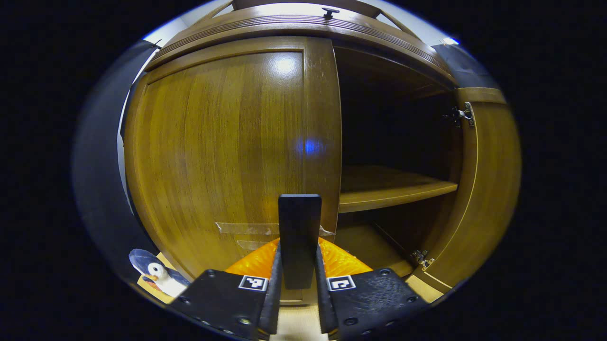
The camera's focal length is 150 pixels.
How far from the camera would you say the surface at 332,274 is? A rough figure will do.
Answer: 3 in
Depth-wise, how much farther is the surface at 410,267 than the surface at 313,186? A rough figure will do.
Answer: 4 in
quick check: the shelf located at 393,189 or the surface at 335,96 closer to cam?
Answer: The surface at 335,96
